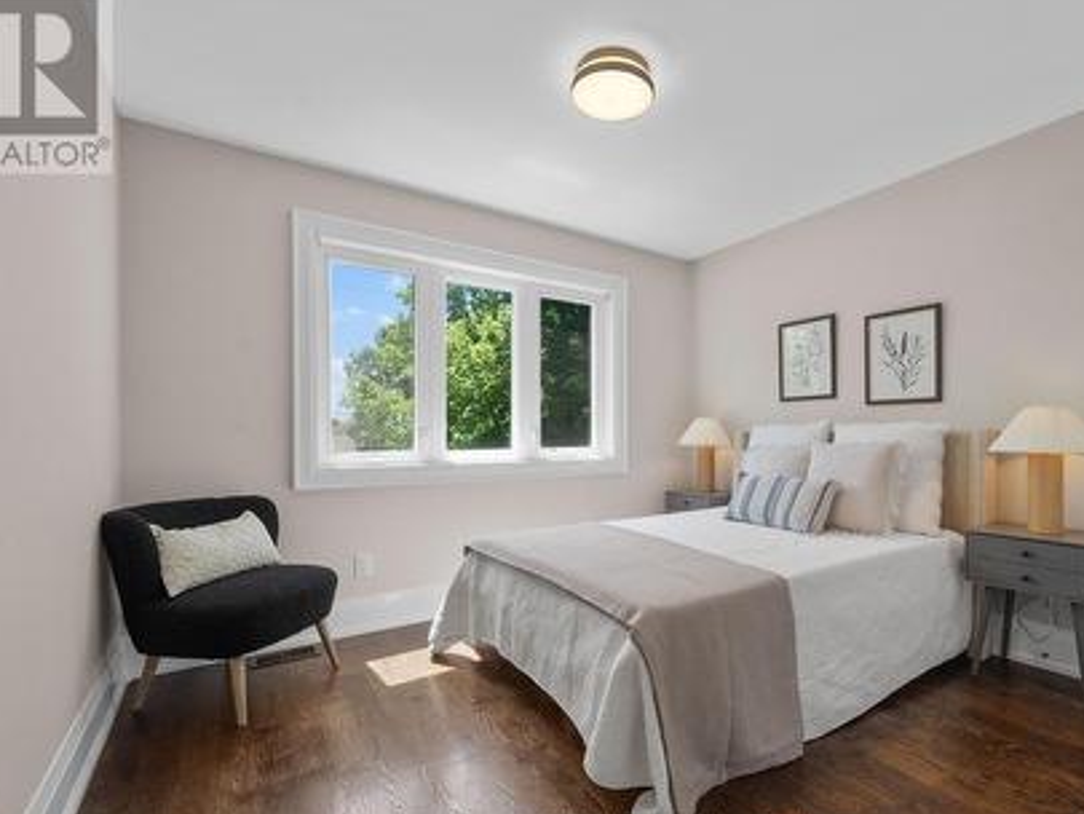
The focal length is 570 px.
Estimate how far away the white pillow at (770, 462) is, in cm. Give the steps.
Opposite edges: (741, 459), (809, 461)
True size ~ 38.1 cm
Apparent size = sqrt((809 - 741)**2 + (461 - 459)**2) = 68 px
Depth = focal length * true size / apparent size = 570 * 38.1 / 68 = 319.4 cm
